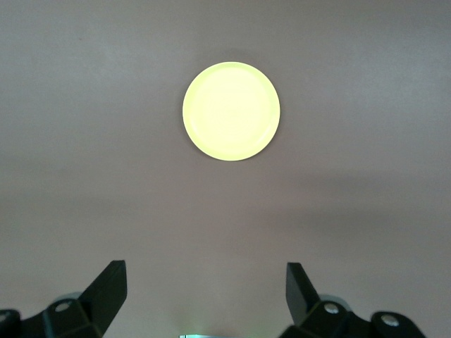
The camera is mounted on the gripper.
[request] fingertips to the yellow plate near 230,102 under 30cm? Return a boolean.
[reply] false
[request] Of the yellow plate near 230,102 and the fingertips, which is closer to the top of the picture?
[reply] the yellow plate near 230,102
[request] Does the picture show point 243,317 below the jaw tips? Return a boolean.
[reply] true
